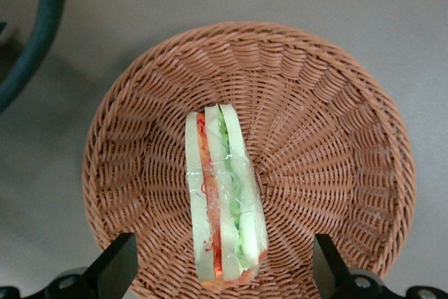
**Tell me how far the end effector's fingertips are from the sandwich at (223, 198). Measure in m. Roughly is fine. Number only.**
0.06

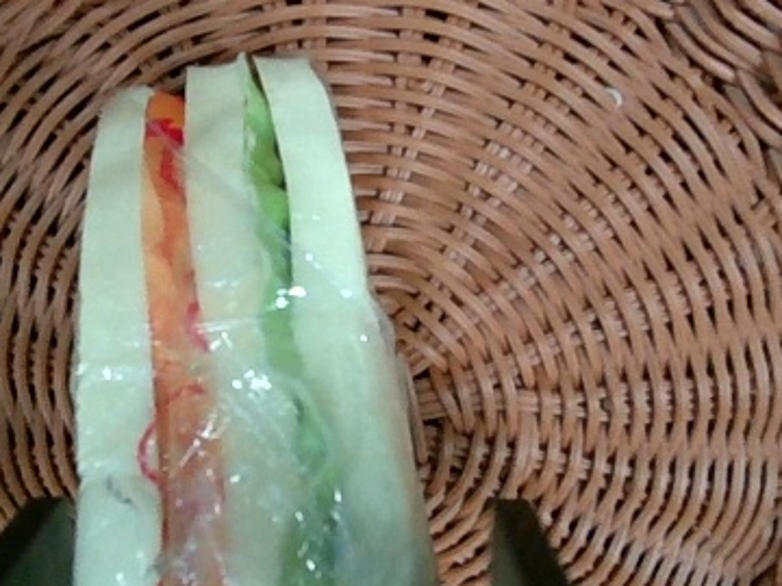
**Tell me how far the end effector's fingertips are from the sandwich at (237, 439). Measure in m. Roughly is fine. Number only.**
0.04

